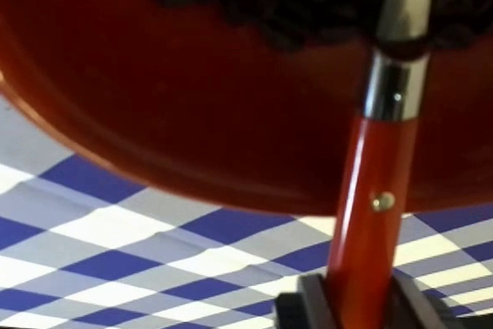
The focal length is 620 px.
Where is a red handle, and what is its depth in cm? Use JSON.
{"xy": [384, 140], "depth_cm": 12.5}
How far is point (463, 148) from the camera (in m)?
0.145
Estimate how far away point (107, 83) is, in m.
0.117
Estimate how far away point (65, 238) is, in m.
0.308
